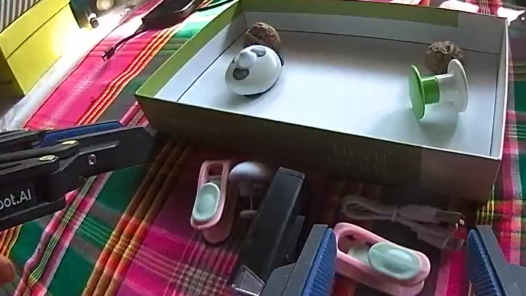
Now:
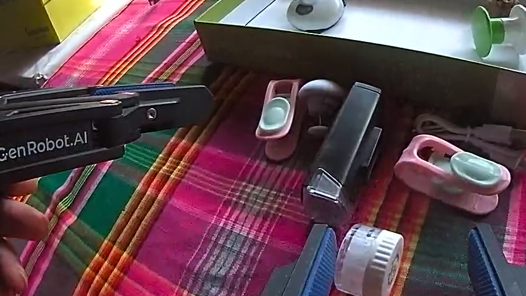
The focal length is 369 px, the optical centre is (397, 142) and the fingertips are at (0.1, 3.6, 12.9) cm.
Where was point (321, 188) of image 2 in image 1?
[244, 285]
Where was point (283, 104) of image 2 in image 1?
[213, 191]
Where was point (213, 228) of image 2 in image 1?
out of view
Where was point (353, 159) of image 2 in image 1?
[275, 252]
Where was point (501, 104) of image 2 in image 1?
[429, 180]
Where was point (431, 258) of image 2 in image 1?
out of view
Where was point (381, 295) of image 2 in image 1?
out of view
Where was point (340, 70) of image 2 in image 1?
[269, 147]
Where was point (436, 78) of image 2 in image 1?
[362, 155]
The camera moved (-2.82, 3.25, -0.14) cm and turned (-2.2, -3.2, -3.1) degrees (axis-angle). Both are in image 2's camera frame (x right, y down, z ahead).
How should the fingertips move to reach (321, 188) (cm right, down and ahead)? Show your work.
Match in image 1: (244, 285)
Lens distortion: too large to triangulate
Depth by eye: about 14.1 cm
Right of the camera = (x - centre x) * depth / focal length = (321 - 397) * 14.1 / 369 = -2.9 cm
Down from the camera = (y - centre y) * depth / focal length = (188 - 142) * 14.1 / 369 = 1.8 cm
From the fingertips = (right, down, depth) - fingertips = (-2.9, 1.8, 14.1) - (0.1, 3.6, 12.9) = (-3.0, -1.8, 1.2) cm
Between the fingers? no
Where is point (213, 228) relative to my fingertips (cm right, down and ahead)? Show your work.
Match in image 1: out of view, so can't triangulate
Depth by eye: about 15.6 cm
Right of the camera: about -8.8 cm
Down from the camera: about 4.1 cm
From the fingertips = (right, down, depth) - fingertips = (-8.8, 4.1, 15.6) - (0.1, 3.6, 12.9) = (-8.9, 0.5, 2.7) cm
Between the fingers? no
